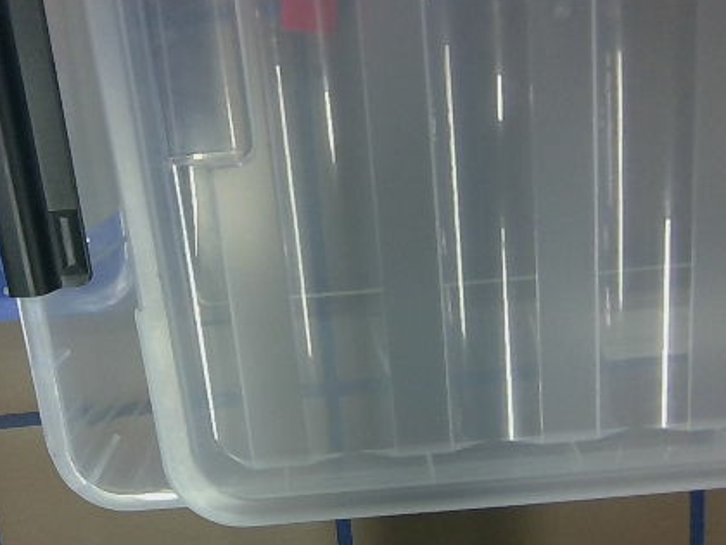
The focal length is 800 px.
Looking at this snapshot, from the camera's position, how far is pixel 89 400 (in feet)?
1.045

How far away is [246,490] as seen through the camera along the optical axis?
0.325m

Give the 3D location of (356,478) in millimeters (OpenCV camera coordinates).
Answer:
(-3, 84, 325)

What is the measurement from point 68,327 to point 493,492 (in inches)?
7.15

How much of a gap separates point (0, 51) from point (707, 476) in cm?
31.3

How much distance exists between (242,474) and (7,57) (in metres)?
0.183

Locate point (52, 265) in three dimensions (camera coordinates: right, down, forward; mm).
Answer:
(-118, -3, 298)

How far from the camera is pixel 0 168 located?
0.282 metres

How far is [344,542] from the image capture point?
0.535m

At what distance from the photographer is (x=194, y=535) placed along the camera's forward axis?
1.730 ft

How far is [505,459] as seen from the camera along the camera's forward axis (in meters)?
0.328

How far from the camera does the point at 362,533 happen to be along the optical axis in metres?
0.534

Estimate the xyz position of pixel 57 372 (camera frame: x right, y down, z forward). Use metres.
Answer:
(-0.121, 0.040, 0.310)

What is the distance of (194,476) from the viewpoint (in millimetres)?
325

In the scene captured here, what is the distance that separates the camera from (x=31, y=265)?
0.293 metres

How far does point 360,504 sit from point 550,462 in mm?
78

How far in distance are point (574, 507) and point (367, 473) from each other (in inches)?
10.44
